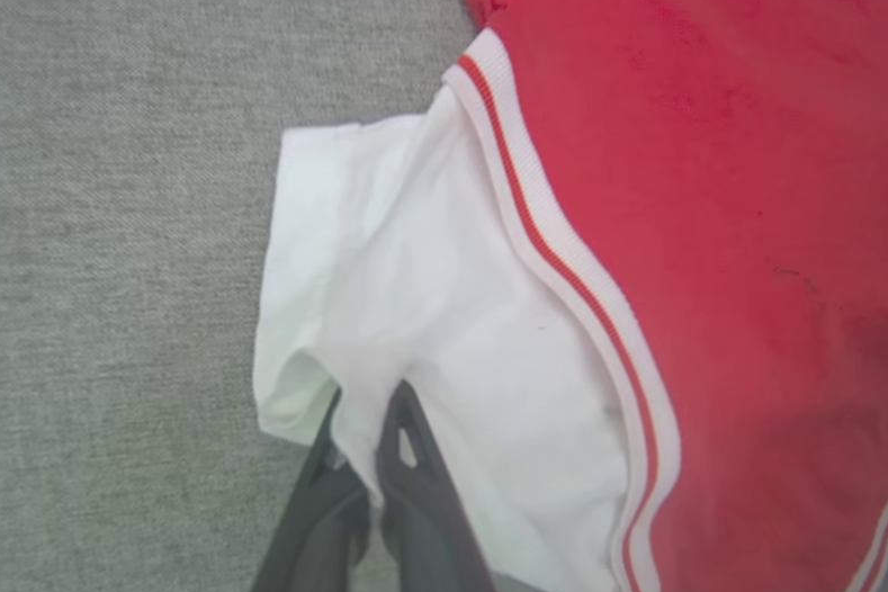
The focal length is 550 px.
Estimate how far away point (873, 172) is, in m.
0.174
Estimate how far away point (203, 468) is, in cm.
13.0
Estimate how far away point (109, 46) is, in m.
0.128
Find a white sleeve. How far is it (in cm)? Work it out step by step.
Location: (414, 295)
Endpoints: (288, 130), (533, 586)
Apparent size = sqrt((533 - 288)^2 + (586 - 130)^2) = 518 px
Real size: about 12.7 cm
Distance = focal length * real size / apparent size = 550 * 12.7 / 518 = 13.5 cm
